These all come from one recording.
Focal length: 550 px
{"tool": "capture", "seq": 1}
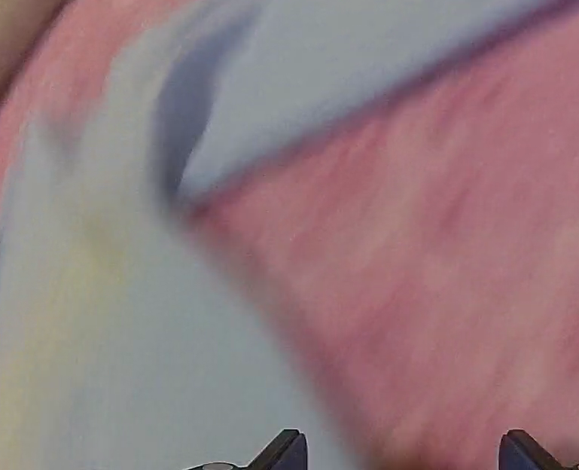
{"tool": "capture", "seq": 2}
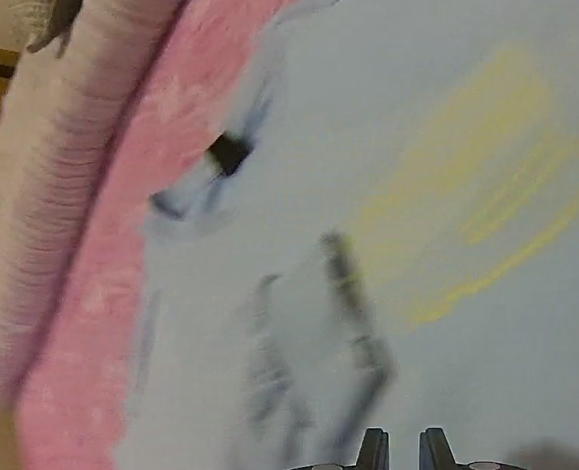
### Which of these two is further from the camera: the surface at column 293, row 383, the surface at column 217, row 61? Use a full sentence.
As for the surface at column 293, row 383 and the surface at column 217, row 61, the farther away is the surface at column 217, row 61.

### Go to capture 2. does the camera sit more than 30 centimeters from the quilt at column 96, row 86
Yes.

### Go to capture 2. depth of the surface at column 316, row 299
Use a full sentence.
The depth at the surface at column 316, row 299 is 28.5 centimeters.

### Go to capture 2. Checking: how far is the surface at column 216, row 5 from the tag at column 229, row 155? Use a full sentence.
Between the surface at column 216, row 5 and the tag at column 229, row 155, the distance is 15.0 centimeters.

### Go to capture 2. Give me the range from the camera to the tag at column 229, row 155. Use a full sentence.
The depth at the tag at column 229, row 155 is 37.2 centimeters.

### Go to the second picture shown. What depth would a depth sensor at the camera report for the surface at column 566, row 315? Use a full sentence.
The range from the camera to the surface at column 566, row 315 is 17.2 centimeters.

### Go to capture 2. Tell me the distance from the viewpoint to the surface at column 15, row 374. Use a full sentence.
The camera sees the surface at column 15, row 374 at a depth of 89.2 centimeters.

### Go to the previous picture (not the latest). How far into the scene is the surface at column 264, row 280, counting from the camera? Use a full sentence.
Along the camera's viewing axis, the surface at column 264, row 280 is 26.0 centimeters out.

